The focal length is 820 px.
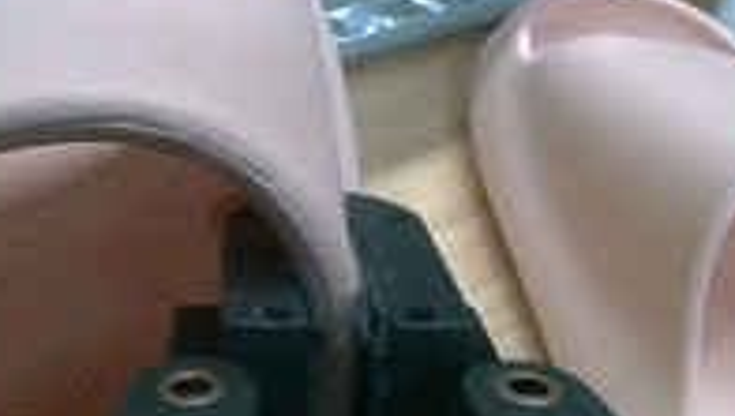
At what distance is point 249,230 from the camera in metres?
0.103

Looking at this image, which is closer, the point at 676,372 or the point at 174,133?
the point at 174,133

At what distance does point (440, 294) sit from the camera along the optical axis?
0.091 meters

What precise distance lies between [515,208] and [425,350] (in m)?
0.163

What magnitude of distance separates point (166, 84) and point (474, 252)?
0.570 feet

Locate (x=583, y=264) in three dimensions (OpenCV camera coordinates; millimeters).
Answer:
(54, 15, 218)

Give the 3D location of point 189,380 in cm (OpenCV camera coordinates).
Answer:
(-1.7, 1.7, 7.7)

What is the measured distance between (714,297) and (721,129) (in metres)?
0.064

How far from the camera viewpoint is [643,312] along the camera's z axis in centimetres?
19.8

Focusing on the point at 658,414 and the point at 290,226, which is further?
the point at 658,414

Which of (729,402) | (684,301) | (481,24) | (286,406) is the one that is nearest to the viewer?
(286,406)

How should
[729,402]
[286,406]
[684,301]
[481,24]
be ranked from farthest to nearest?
[481,24] > [729,402] > [684,301] > [286,406]

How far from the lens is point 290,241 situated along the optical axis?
3.58 inches

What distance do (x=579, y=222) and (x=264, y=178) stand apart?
0.148 m

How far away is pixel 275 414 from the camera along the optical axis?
8.3cm

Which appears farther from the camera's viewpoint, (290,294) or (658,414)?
(658,414)

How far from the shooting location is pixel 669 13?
0.928 ft

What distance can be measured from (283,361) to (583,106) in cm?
16.4

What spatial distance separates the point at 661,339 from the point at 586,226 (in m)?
0.037

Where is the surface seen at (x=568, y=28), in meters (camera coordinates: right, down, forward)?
(0.061, -0.055, 0.269)

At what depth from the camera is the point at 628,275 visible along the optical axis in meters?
0.202

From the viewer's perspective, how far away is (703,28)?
0.933 ft

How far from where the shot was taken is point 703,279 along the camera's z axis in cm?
18.4
